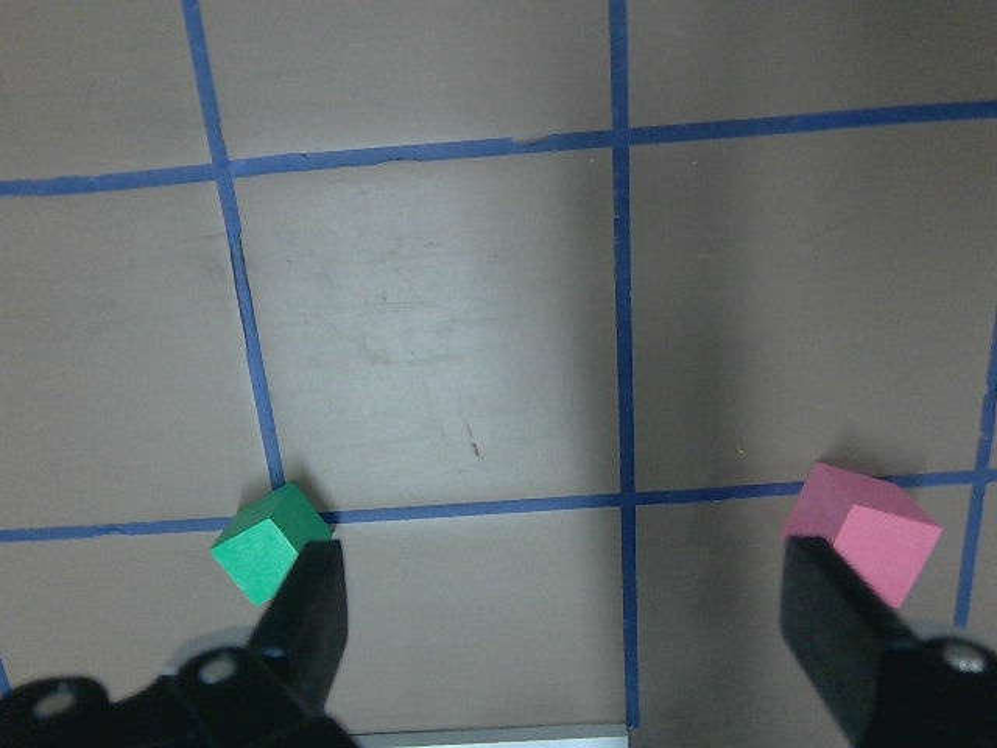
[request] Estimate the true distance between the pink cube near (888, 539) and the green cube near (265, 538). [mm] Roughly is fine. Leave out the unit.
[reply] 376
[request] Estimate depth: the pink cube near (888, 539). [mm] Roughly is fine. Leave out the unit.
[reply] 433
